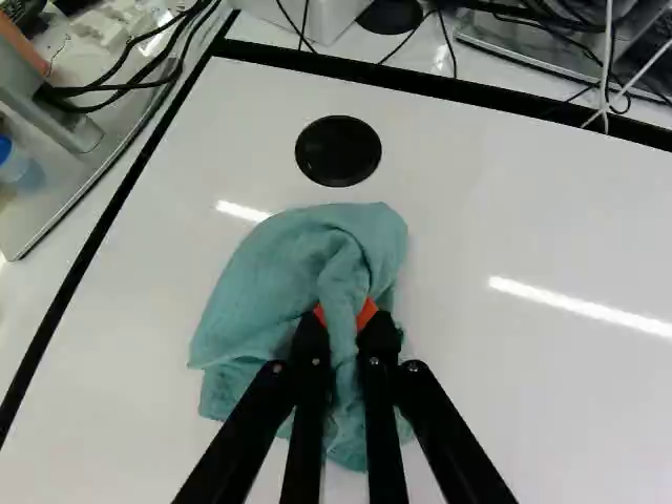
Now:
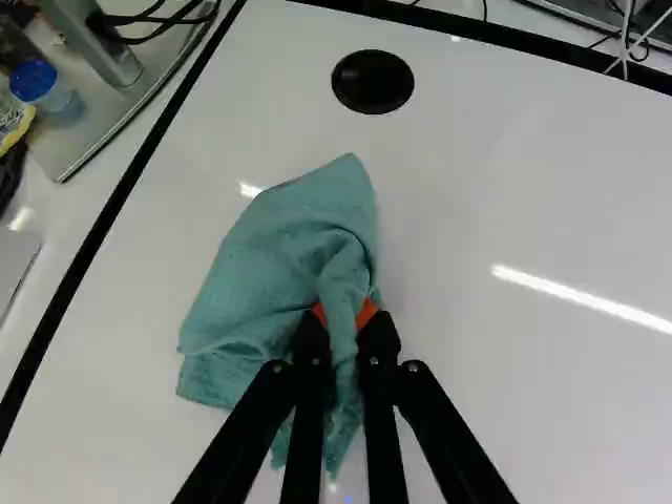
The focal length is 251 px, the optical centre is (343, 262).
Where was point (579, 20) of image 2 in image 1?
[555, 72]
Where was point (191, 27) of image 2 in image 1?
[152, 90]
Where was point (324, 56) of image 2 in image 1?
[288, 123]
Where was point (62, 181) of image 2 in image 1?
[21, 256]
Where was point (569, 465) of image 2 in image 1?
out of view
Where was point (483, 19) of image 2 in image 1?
[453, 76]
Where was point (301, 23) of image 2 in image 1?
[264, 87]
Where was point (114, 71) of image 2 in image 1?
[71, 140]
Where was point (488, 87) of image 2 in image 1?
[460, 152]
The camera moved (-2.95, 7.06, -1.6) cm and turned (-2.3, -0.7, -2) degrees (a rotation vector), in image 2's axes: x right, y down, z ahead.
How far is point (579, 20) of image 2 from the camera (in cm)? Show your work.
In image 1: (555, 72)
Lens distortion: too large to triangulate
Depth by eye ≈ 28.3 cm
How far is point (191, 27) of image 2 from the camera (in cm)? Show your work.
In image 1: (152, 90)
Lens distortion: too large to triangulate
Depth by eye ≈ 34.8 cm
